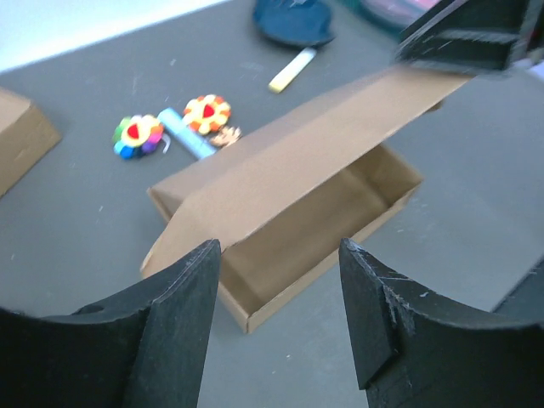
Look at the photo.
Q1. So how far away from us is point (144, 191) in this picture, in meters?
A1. 0.428 m

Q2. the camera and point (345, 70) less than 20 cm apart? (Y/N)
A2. N

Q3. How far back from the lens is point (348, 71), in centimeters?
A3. 57.7 cm

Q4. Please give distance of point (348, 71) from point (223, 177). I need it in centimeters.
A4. 45.0 cm

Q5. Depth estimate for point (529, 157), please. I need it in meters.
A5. 0.503 m

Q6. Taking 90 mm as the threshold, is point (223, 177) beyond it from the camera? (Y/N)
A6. Y

